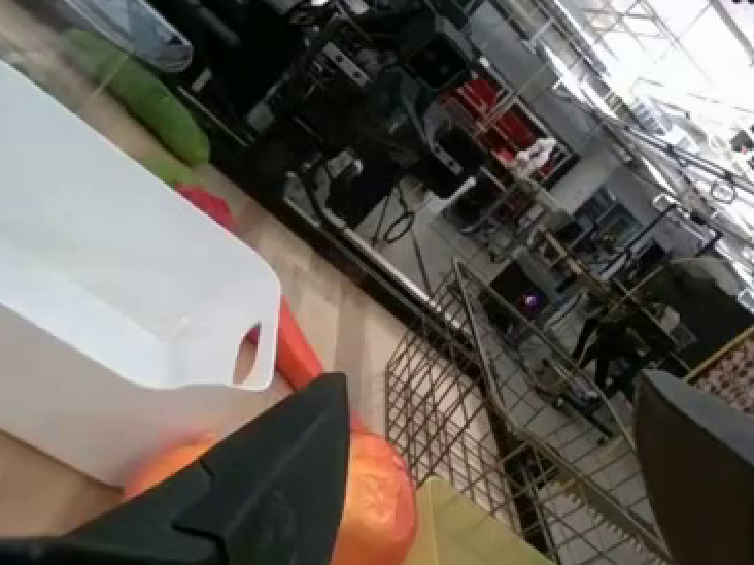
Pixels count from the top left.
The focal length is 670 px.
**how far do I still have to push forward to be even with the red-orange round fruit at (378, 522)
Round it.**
6 in forward.

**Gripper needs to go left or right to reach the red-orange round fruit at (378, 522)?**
The red-orange round fruit at (378, 522)? left.

